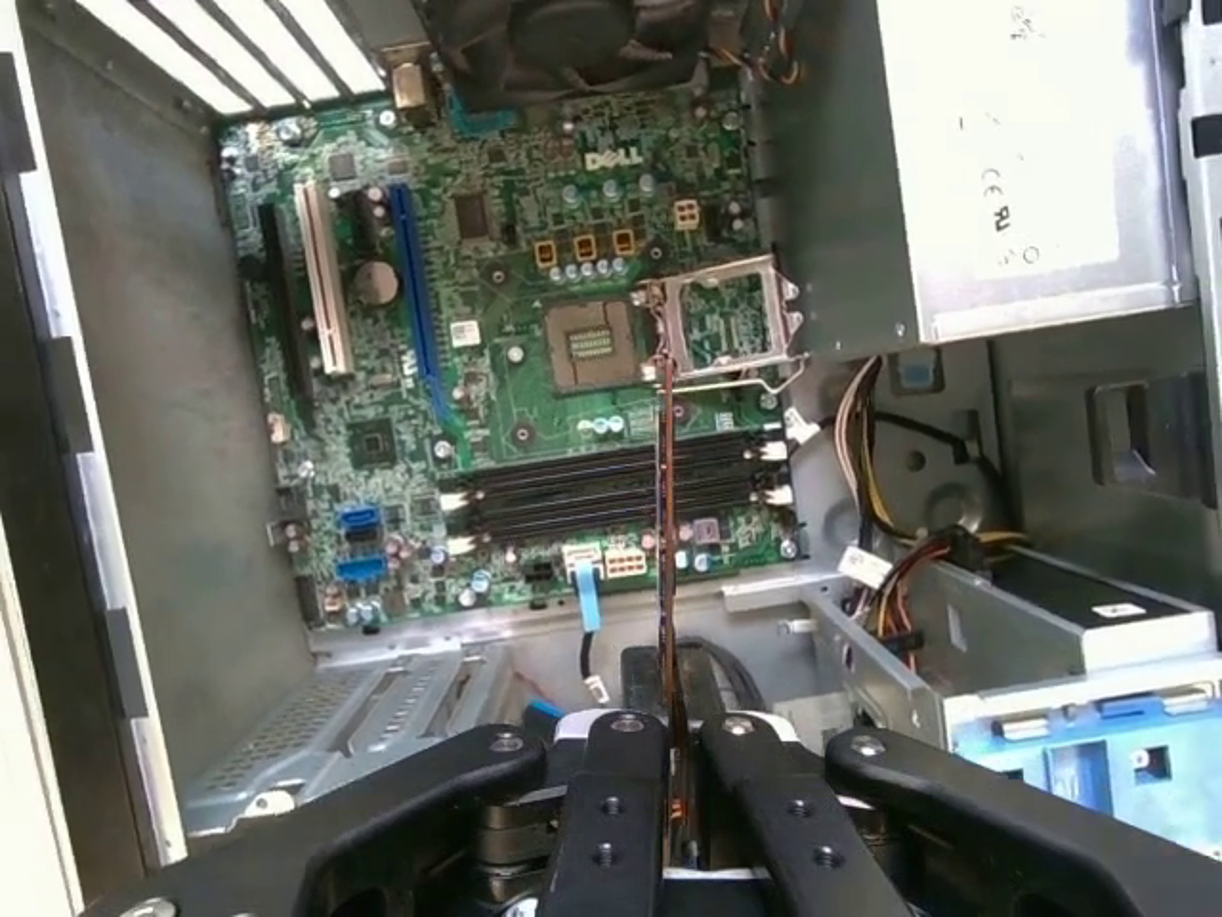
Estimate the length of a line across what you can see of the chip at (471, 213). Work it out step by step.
Physical size: about 2.2 cm
Endpoints: (468, 193), (475, 240)
Apparent size = sqrt((475 - 468)^2 + (240 - 193)^2) = 48 px
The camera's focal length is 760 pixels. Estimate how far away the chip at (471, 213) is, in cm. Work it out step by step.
Depth = focal length * physical size / apparent size = 760 * 2.2 / 48 = 34.8 cm
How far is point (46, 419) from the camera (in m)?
0.201
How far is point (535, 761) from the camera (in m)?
0.107
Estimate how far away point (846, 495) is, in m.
0.375
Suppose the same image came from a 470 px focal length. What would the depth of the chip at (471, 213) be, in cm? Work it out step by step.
Depth = focal length * physical size / apparent size = 470 * 2.2 / 48 = 21.5 cm
